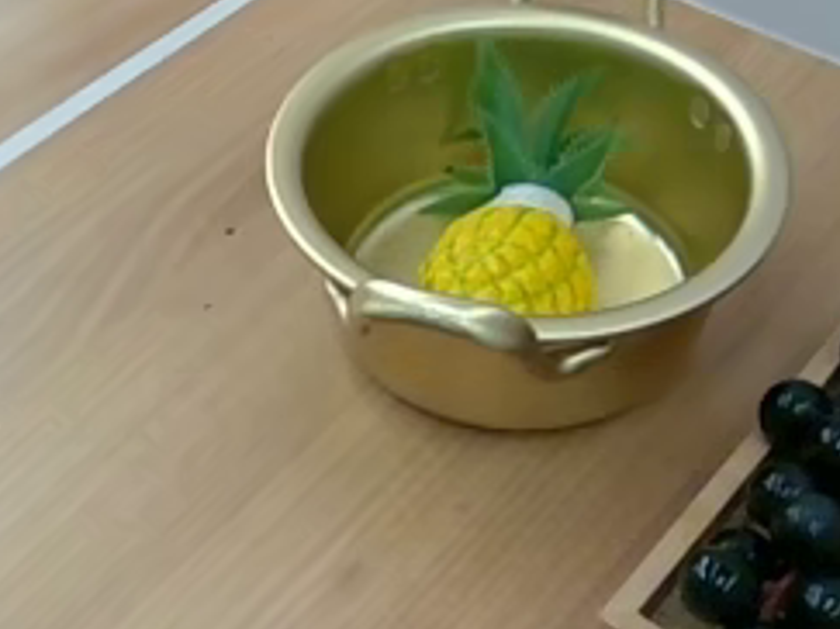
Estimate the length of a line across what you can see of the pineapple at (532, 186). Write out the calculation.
Actual size ≈ 6.1 cm
Opposite edges: (459, 166), (615, 210)
Size in the image = sqrt((615 - 459)^2 + (210 - 166)^2) = 162 px
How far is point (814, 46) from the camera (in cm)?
57.5
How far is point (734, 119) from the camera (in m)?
0.440
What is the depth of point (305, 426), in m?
0.446
